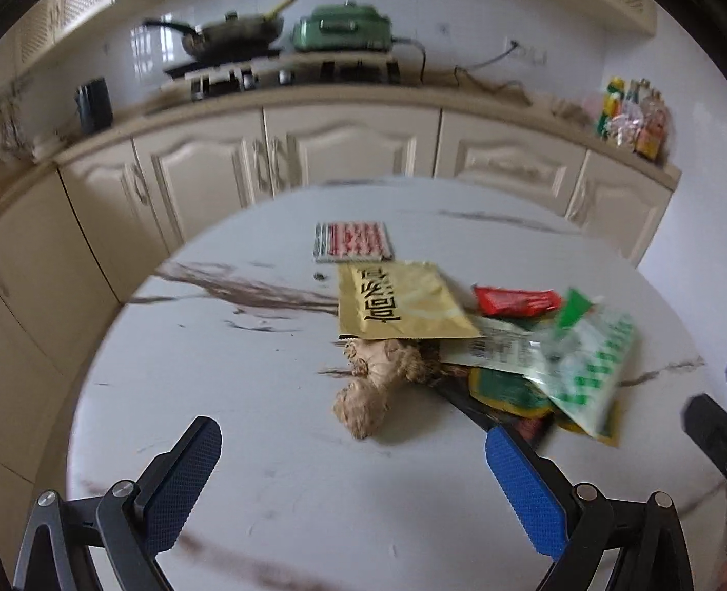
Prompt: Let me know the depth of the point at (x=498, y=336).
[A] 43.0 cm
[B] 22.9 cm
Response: B

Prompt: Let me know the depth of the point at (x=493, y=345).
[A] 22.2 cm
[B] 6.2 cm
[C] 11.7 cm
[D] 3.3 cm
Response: A

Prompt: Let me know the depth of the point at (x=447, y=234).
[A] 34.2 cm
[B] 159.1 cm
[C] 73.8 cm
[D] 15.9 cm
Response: A

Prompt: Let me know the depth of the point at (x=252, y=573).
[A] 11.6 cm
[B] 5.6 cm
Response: A

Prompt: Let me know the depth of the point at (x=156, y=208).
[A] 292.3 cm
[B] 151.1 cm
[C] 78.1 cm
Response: C

